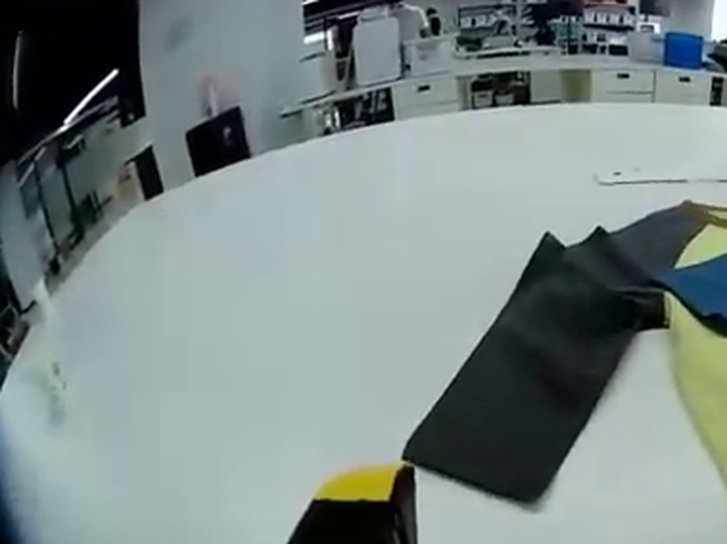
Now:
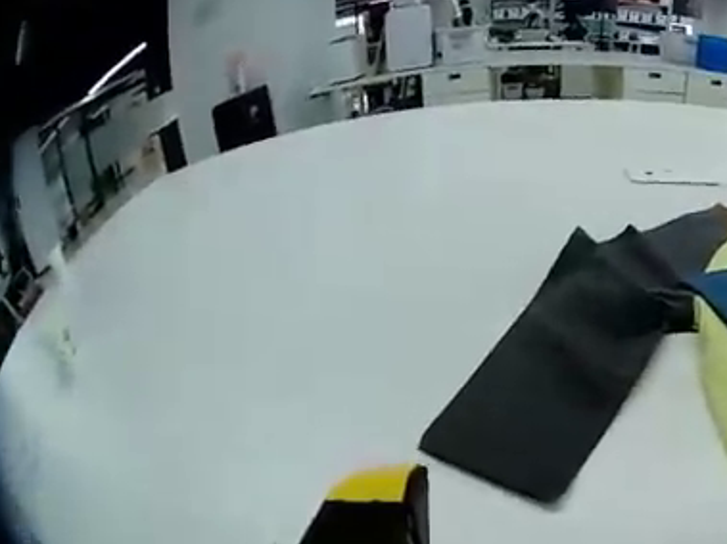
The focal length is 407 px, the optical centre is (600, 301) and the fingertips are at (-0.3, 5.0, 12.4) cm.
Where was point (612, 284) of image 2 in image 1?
[583, 286]
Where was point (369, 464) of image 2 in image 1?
[355, 465]
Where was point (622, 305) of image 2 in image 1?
[593, 306]
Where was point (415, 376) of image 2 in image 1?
[395, 388]
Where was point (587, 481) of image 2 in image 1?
[566, 481]
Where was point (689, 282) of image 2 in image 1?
[659, 279]
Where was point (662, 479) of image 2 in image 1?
[640, 476]
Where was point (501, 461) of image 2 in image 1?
[481, 466]
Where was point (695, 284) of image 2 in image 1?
[665, 281]
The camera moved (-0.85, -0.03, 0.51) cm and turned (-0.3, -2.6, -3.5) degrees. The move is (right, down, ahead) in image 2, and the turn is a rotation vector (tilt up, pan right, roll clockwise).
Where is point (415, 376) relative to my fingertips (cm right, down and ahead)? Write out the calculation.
Match in image 1: (395, 388)
Lens distortion: too large to triangulate
Estimated depth ~ 24.2 cm
Right of the camera ~ -12.1 cm
Down from the camera ~ 4.9 cm
Offset = (right, down, depth) - fingertips = (-12.1, 4.9, 24.2) - (-0.3, 5.0, 12.4) = (-11.8, -0.1, 11.8) cm
Between the fingers? no
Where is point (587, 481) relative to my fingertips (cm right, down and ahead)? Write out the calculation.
Match in image 1: (566, 481)
Lens distortion: too large to triangulate
Estimated depth ~ 19.7 cm
Right of the camera ~ -0.7 cm
Down from the camera ~ 9.4 cm
Offset = (right, down, depth) - fingertips = (-0.7, 9.4, 19.7) - (-0.3, 5.0, 12.4) = (-0.4, 4.4, 7.3) cm
Between the fingers? no
